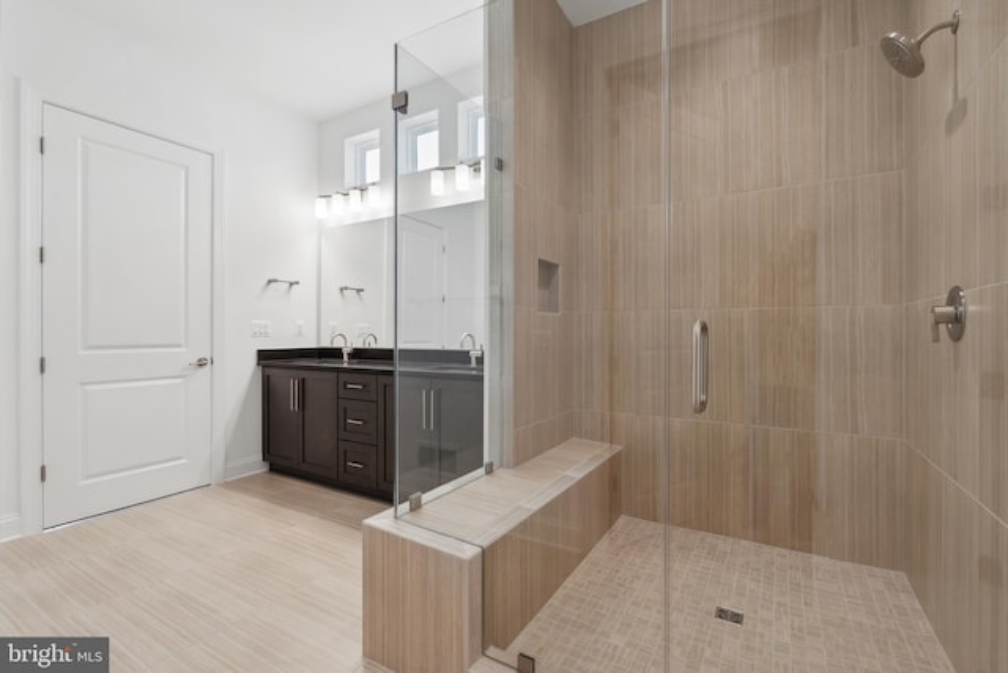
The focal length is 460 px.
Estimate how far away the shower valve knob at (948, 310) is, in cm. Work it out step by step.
Opposite edges: (954, 285), (954, 343)
Physical size ≈ 14.2 cm
Size in pixels = 343 − 285 = 58 px
Distance from the camera = focal length × physical size / size in pixels = 460 × 14.2 / 58 = 112.6 cm
